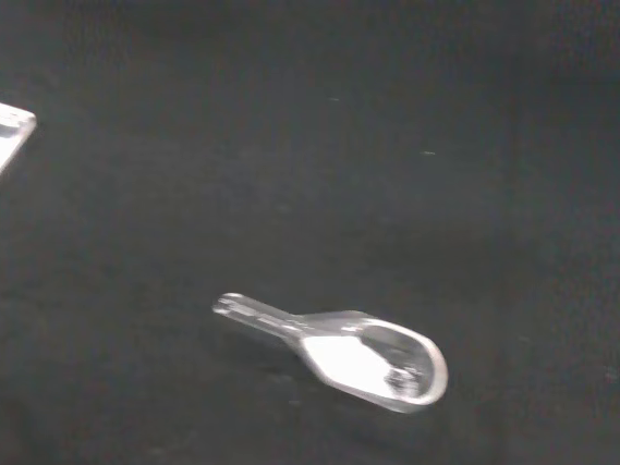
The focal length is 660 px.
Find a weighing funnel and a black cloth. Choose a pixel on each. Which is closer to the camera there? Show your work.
Weighing funnel: pixel (359, 361), depth ≈ 30.2 cm
Black cloth: pixel (251, 130), depth ≈ 38.7 cm
Depths: 30.2 < 38.7
Closer to the camera: weighing funnel
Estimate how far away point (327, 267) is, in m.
0.339
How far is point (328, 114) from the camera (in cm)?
40.0
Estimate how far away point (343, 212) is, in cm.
36.0
